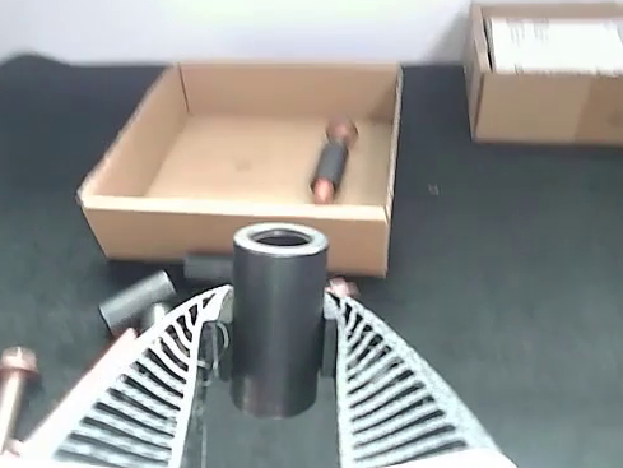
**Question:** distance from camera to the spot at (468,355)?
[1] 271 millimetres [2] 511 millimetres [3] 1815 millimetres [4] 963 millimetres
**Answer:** [1] 271 millimetres

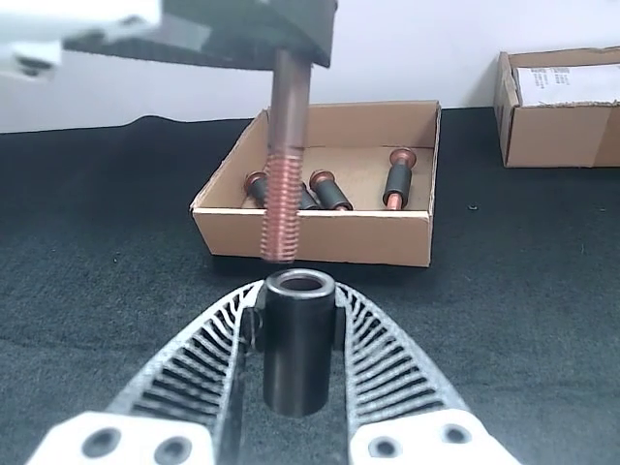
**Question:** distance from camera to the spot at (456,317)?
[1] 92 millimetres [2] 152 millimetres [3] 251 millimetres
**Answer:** [3] 251 millimetres

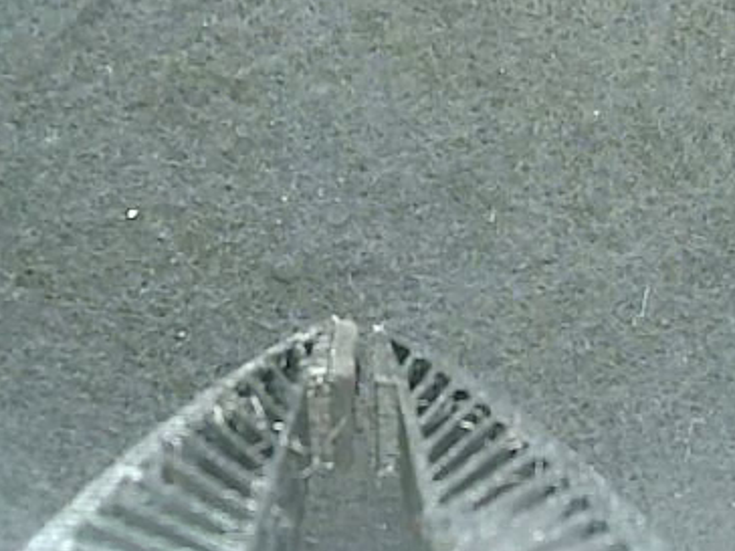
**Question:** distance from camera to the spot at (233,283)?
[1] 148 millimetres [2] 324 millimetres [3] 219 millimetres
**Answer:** [1] 148 millimetres

